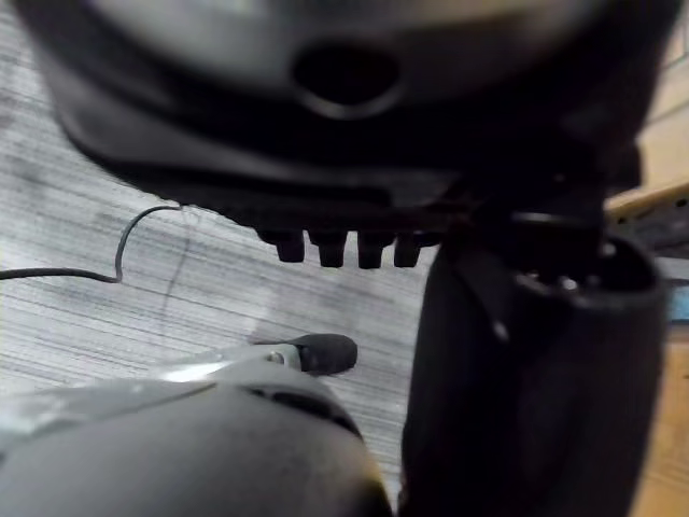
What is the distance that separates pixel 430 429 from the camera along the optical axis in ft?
0.228

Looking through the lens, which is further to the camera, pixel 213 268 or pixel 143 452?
pixel 213 268

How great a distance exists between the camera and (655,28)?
3.9 cm

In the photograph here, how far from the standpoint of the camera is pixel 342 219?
7.4 centimetres

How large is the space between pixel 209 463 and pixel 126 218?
637 mm

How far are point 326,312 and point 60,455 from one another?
22.79 inches

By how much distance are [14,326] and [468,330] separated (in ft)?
2.539

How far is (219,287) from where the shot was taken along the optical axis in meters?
0.603

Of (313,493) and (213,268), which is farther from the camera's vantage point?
(213,268)

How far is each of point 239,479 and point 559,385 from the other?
0.206ft

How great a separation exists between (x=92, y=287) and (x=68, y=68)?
2.220ft

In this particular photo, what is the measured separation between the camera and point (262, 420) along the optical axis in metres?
0.090

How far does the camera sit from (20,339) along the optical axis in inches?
21.20

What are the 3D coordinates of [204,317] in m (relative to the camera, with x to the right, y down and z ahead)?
(-0.286, 0.076, 0.597)

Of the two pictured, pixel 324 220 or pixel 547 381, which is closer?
pixel 547 381

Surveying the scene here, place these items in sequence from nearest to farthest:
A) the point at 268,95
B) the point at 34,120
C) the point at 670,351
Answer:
the point at 268,95, the point at 670,351, the point at 34,120

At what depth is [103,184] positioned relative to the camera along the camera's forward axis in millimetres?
554

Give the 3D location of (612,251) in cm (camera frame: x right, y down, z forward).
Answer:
(4.8, -0.5, 6.1)

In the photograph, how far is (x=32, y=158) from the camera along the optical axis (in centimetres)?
53.2

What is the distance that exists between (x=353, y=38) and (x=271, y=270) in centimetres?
60.7

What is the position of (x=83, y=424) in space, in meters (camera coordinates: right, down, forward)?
(-0.061, 0.033, 0.071)

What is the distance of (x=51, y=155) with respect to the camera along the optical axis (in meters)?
0.538

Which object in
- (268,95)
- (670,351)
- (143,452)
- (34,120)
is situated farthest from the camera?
(34,120)
